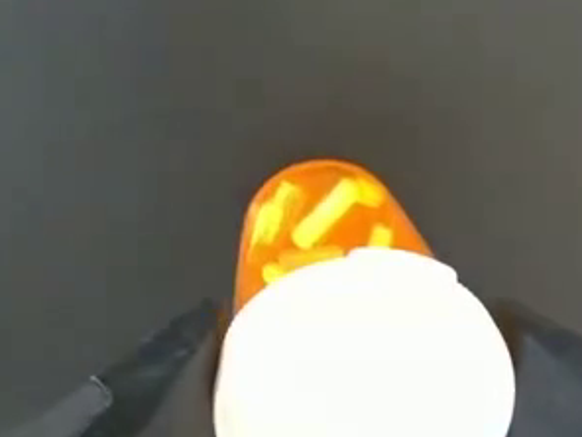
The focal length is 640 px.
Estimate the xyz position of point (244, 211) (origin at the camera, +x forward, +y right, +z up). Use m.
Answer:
(0.163, -0.012, 0.002)

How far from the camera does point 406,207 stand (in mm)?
166

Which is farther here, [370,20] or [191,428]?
[370,20]

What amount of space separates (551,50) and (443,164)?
3.7 cm

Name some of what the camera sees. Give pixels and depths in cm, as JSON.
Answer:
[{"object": "white cap", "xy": [364, 378], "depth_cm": 9.1}, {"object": "orange medicine bottle", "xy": [325, 221], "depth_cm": 12.9}]

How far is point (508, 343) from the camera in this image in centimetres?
9.3

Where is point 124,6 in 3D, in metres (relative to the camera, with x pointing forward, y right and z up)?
(0.142, -0.037, 0.047)

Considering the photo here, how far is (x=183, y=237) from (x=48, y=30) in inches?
2.30

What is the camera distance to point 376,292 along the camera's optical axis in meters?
0.088

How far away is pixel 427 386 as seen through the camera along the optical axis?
91 millimetres

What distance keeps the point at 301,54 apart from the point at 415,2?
2.9cm

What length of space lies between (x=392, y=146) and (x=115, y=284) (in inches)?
3.17

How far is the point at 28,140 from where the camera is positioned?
152 mm

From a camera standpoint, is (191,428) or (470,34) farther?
(470,34)

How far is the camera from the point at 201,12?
143 mm

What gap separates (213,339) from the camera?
0.298 ft

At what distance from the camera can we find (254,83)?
0.494 ft

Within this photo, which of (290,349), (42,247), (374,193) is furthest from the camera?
(42,247)
